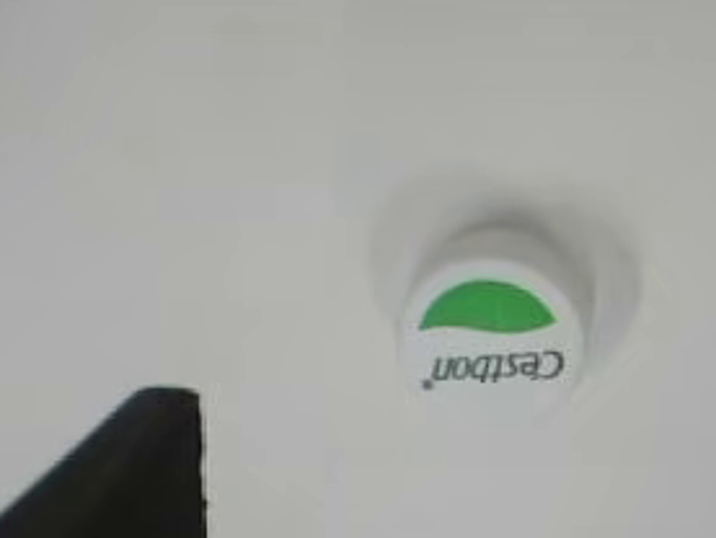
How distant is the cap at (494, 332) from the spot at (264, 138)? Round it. Roughly 5 centimeters
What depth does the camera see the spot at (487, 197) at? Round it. Roughly 19 centimeters
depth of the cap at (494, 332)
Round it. Roughly 18 centimeters
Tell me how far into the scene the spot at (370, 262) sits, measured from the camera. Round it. Roughly 20 centimeters
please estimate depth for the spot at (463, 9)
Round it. Roughly 19 centimeters
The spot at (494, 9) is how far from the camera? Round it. Roughly 18 centimeters
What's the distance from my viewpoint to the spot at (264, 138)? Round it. Roughly 20 centimeters
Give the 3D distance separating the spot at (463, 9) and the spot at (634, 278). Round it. Roughly 5 centimeters
